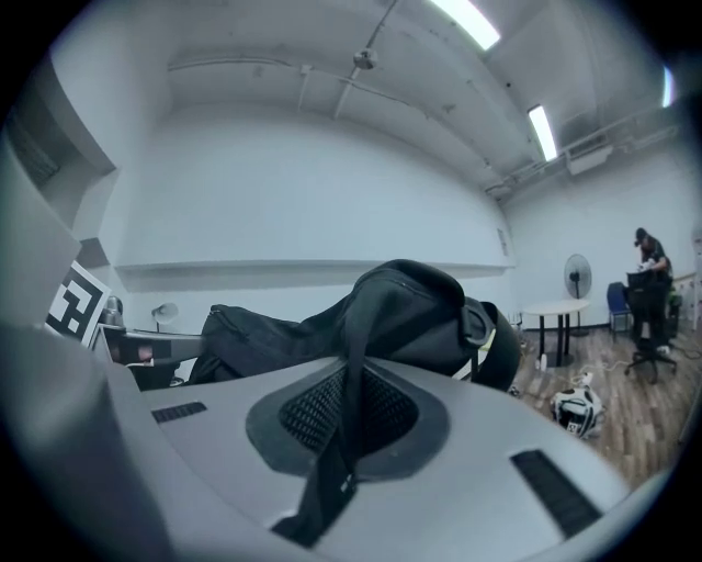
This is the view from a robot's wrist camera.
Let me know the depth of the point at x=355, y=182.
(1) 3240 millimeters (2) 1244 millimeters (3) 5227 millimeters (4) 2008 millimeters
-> (2) 1244 millimeters
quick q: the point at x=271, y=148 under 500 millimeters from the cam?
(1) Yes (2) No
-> (2) No
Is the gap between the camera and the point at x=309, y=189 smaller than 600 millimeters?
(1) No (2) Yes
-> (1) No
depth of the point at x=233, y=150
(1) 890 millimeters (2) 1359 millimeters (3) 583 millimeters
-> (1) 890 millimeters
